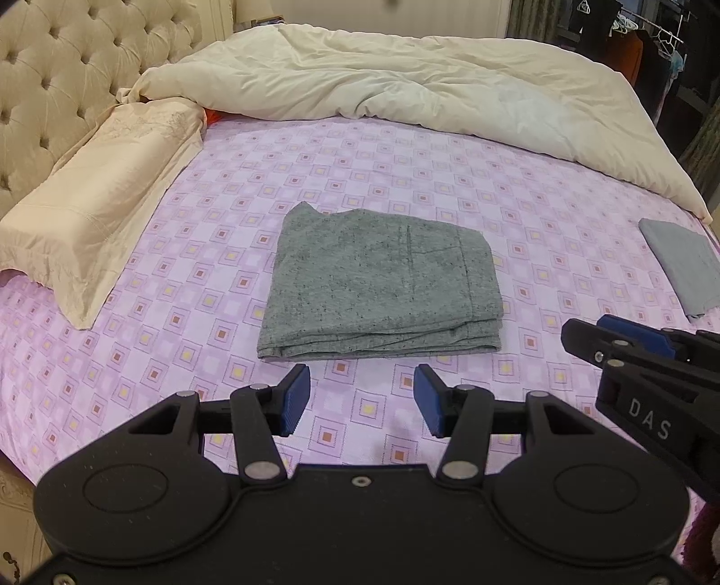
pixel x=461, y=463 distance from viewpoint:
0.066 m
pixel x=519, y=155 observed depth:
0.654 m
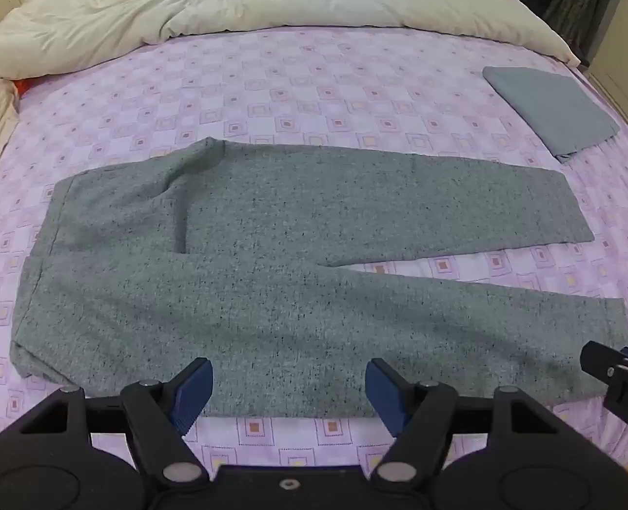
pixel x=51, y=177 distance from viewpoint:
0.506 m
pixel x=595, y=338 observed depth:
0.368 m
